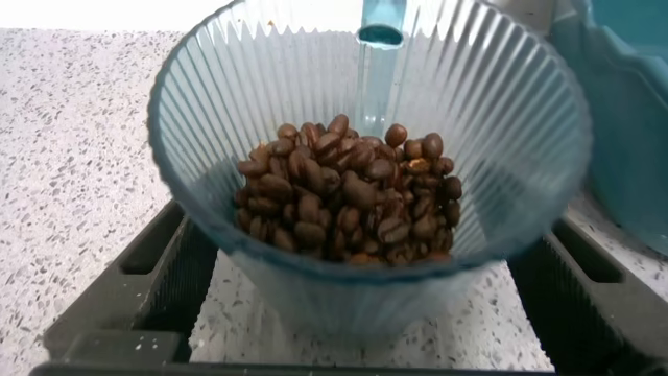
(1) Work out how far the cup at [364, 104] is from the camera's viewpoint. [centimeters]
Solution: I'd say 15.7 cm.
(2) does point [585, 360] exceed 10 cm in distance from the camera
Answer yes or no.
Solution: no
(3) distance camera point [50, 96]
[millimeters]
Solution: About 226 mm from the camera.
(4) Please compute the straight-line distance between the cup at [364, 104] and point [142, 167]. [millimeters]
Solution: Just about 131 mm.
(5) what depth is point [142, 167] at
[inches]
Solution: 7.5 in or so.
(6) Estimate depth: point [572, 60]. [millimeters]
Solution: Roughly 152 mm from the viewpoint.
